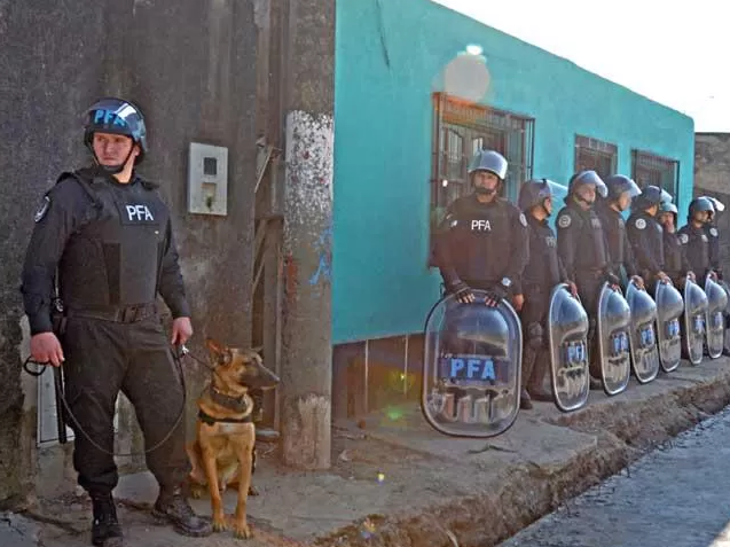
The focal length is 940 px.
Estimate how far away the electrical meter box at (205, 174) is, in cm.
500.8
